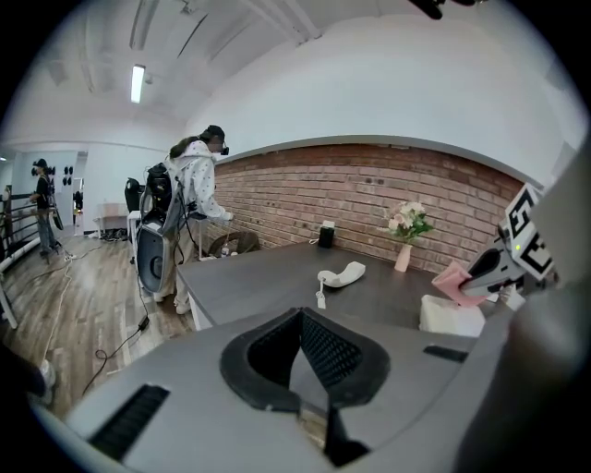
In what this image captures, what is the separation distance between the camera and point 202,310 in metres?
0.212

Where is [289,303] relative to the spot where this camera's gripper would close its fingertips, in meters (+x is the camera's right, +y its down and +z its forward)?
(-0.026, 0.083, 0.162)

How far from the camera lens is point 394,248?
2.327 feet

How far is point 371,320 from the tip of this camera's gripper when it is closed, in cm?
22.7

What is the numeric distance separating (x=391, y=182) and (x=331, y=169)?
1.291 ft

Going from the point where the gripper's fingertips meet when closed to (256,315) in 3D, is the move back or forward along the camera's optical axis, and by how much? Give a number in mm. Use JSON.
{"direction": "forward", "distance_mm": 108}

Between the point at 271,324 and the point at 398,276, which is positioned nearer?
the point at 271,324

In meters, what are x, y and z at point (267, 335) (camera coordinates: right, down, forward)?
(-0.017, 0.055, 0.068)

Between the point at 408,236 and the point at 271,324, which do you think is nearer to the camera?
the point at 271,324

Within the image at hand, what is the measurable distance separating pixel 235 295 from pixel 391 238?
81.9 cm

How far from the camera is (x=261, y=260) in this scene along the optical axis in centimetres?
47.4

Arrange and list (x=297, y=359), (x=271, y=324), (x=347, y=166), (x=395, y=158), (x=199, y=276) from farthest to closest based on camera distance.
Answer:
(x=347, y=166), (x=395, y=158), (x=199, y=276), (x=297, y=359), (x=271, y=324)

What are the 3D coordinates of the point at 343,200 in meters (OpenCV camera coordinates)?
(0.295, -0.238, 0.852)

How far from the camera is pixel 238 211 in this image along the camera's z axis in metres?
1.447

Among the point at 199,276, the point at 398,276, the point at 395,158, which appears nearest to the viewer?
the point at 199,276

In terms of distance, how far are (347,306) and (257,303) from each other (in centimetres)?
19.7

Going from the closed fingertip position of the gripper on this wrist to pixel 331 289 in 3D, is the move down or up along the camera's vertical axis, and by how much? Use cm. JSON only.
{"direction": "down", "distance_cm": 8.4}

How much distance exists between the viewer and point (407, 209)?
0.483m

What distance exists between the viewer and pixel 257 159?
1.248 m

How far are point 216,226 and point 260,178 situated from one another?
1008 mm

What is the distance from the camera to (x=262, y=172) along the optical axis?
1.218 m

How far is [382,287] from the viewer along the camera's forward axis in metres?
0.391

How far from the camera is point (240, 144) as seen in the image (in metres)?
1.183

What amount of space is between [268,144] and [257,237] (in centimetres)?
82.6

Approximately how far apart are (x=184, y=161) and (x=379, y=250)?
134.7cm

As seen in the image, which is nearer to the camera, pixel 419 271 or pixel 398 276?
pixel 398 276

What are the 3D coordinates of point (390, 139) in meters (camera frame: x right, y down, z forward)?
(0.499, -0.538, 0.577)
